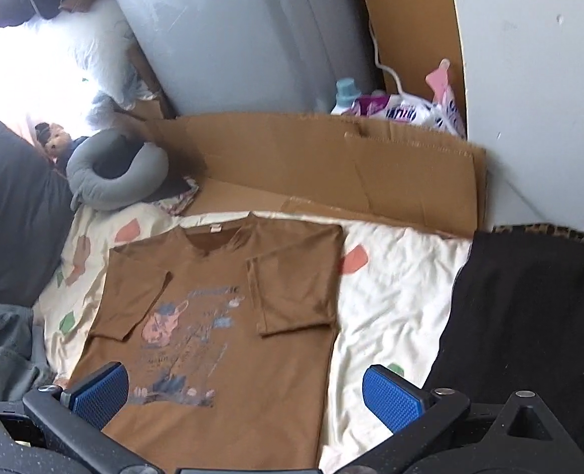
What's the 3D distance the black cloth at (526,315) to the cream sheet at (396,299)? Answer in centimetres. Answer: 23.7cm
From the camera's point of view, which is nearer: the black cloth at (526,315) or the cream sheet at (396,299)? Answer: The black cloth
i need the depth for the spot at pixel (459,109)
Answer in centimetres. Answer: 73.3cm
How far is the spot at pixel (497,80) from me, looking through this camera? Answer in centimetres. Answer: 44.5cm
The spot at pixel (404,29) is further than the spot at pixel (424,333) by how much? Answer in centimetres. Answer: 19.3cm
